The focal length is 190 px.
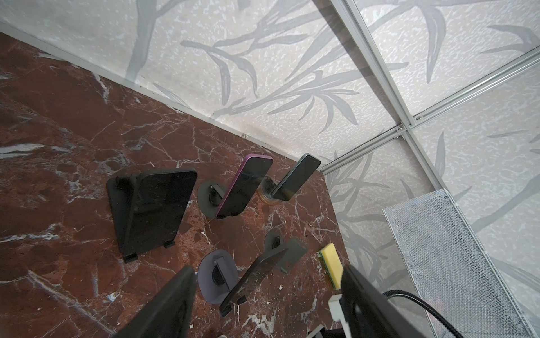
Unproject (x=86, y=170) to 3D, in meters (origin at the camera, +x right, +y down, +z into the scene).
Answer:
(-0.284, 0.003, 0.293)

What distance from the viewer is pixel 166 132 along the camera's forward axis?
16.47 inches

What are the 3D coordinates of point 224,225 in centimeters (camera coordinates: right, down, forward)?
(-9.9, 11.9, 42.2)

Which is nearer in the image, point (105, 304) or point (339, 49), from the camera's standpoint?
point (105, 304)

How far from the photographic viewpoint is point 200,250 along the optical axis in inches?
14.30

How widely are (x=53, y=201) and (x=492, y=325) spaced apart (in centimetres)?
93.0

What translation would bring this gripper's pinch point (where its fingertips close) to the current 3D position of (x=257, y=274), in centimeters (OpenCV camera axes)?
(-1.7, 10.2, 19.7)

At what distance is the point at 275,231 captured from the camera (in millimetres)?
523

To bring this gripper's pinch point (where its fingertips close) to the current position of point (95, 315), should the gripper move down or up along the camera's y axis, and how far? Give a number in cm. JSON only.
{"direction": "down", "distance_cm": 12.4}

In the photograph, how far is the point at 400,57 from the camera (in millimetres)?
499

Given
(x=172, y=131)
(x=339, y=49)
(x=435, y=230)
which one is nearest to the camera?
(x=172, y=131)

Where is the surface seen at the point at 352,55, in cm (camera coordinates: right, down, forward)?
(20.9, -26.4, 47.3)

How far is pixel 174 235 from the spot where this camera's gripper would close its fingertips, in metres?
0.272

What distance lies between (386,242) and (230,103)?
724mm

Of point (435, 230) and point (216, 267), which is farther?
point (435, 230)

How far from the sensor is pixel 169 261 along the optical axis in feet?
1.049

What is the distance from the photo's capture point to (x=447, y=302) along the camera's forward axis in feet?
1.722

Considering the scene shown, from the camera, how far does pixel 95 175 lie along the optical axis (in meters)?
0.299

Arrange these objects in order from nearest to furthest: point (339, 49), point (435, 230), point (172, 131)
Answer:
point (172, 131) < point (339, 49) < point (435, 230)

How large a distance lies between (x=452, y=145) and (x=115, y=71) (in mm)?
984

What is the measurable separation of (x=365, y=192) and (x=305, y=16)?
2.171ft

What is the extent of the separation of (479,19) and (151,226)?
0.794 m

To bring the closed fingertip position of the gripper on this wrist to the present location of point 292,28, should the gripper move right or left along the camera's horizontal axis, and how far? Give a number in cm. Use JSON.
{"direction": "right", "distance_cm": 5.1}

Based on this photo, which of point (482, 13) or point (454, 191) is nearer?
point (482, 13)

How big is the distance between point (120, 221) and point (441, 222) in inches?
32.04

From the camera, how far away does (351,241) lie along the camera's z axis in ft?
2.629

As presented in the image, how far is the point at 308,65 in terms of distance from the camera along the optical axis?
48.0 cm
